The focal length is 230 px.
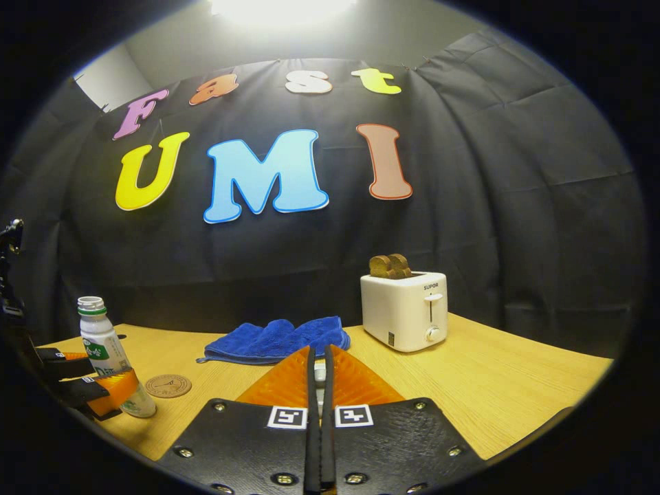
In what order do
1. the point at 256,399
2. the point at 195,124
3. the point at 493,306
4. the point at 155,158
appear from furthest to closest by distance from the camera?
the point at 195,124 > the point at 155,158 > the point at 493,306 > the point at 256,399

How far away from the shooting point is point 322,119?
2.280 feet

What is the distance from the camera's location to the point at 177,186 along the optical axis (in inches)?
22.66

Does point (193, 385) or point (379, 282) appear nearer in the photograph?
point (193, 385)

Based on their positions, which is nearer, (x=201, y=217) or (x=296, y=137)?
(x=201, y=217)

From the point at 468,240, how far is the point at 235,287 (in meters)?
0.733

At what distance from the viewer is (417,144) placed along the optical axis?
73.4 centimetres

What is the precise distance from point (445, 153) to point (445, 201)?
0.720 ft

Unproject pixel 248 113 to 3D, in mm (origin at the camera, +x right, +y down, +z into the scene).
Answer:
(-304, -600, 660)

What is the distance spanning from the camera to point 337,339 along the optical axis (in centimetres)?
43.0

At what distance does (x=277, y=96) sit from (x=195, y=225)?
0.684 meters

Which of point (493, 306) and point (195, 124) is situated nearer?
point (493, 306)

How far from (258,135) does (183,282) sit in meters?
0.611

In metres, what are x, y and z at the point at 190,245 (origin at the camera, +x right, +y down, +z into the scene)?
(-0.418, -0.009, 0.566)

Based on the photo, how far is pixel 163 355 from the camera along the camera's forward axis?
34.5cm

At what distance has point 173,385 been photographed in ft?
0.742

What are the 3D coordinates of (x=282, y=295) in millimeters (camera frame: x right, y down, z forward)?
(-132, 155, 595)

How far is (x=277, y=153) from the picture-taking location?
642mm

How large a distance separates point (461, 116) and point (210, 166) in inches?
38.11

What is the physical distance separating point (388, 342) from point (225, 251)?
1.659 ft

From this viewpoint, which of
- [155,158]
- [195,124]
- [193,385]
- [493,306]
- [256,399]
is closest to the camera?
[256,399]

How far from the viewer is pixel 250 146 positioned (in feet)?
2.090

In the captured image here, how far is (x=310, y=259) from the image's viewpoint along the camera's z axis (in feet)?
2.022
